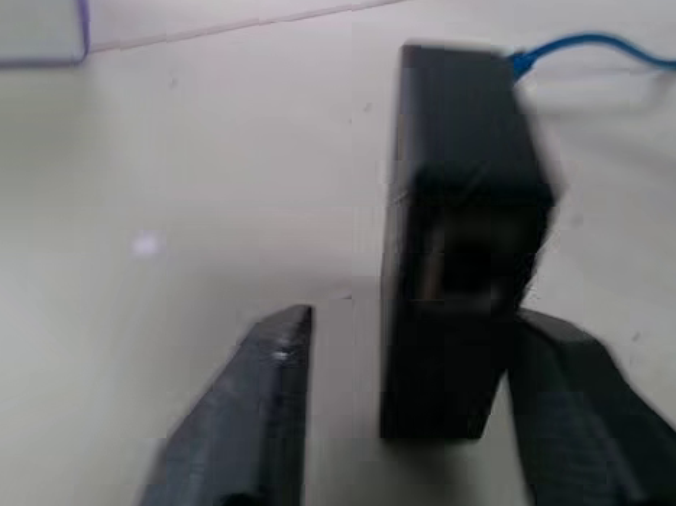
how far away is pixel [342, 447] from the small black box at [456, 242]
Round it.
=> 4 centimeters
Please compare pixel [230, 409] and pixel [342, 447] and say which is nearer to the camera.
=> Pixel [230, 409]
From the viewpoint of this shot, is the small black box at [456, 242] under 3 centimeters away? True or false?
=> False
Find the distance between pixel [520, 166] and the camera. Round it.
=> 7 centimeters
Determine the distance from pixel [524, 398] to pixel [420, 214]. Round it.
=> 4 centimeters
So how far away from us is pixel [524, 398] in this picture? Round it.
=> 9 centimeters
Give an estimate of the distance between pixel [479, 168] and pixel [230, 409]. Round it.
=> 4 centimeters
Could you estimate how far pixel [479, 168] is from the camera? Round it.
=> 7 centimeters
